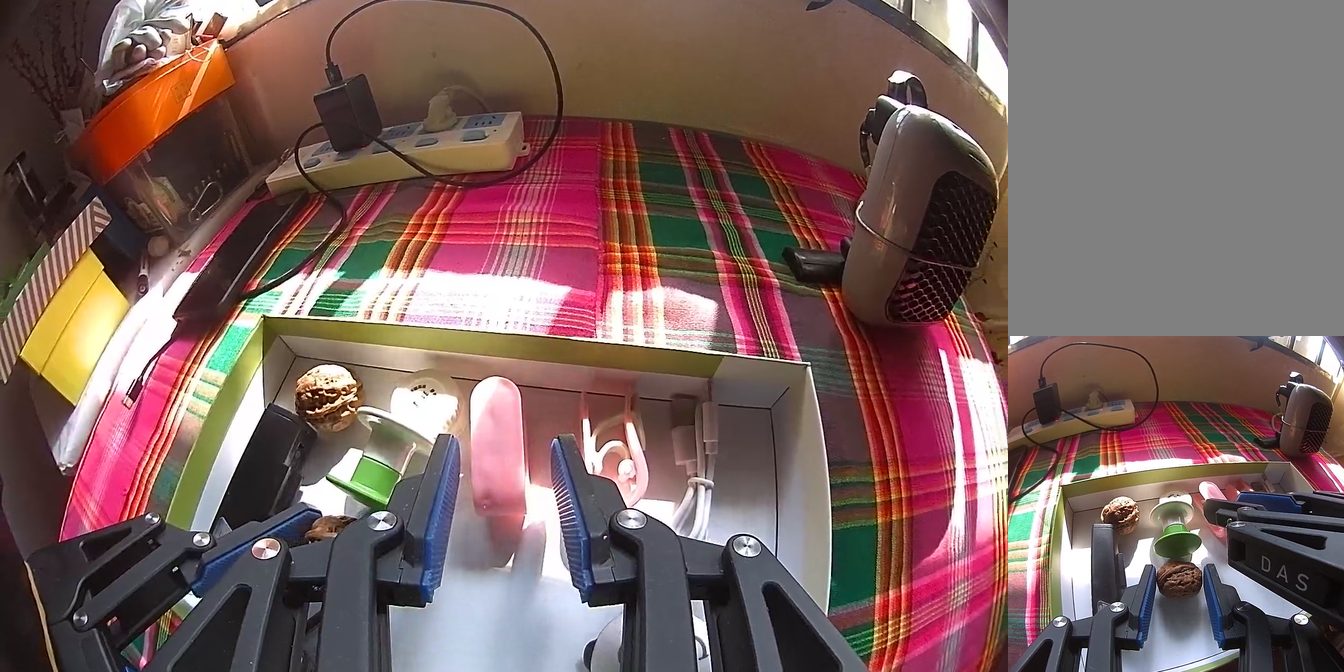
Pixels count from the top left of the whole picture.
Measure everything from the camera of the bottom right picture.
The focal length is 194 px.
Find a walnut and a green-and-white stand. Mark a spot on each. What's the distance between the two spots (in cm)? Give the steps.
Walnut: pixel (1179, 579), depth ≈ 10.9 cm
Green-and-white stand: pixel (1176, 524), depth ≈ 13.4 cm
Gap in the image plane ≈ 3.2 cm
Depth gap = 13.4 − 10.9 = 2.5 cm
Total distance = √(gap in the image plane² + depth gap²) = √(3.2² + 2.5²) = 4.1 cm
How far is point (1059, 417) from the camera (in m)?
0.256
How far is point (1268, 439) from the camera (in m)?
0.294
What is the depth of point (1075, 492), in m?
0.146
